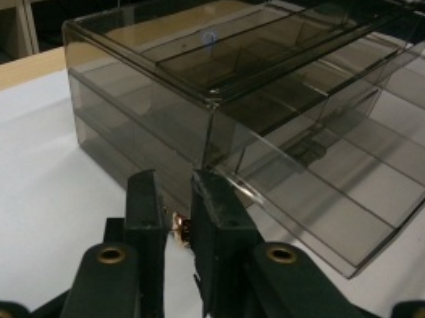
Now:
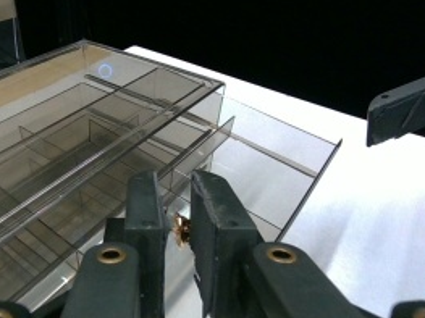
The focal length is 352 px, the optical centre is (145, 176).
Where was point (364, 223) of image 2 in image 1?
out of view
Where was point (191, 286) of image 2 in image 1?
[361, 185]
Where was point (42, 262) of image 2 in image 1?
[285, 112]
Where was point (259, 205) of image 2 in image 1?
[420, 137]
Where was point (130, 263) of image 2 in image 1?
on the gripper
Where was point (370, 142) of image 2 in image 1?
out of view
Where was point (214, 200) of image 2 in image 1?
on the gripper
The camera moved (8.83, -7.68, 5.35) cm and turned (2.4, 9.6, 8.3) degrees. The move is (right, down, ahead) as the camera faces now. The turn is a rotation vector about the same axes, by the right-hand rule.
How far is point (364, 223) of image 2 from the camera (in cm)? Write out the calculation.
Same point in image 1: out of view, so can't triangulate
Estimated depth ~ 28.7 cm
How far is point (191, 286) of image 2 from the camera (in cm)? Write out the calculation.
Same point in image 1: (361, 185)
Lens distortion: small
Without the rotation = (361, 185) rotated by (-2.4, -9.6, -8.3) degrees = (287, 174)
Disparity in y = 174 - 286 = -112 px
Pixels from centre = 174 - 176 = -2 px
Depth = (focal length * move down - pixels from centre * move ahead) / disparity = (352 * (-7.68) - (-2) * 5.35) / (-112) = (-2703.36 - (-10.7)) / (-112) = -2692.66 / (-112) = 24.0 cm
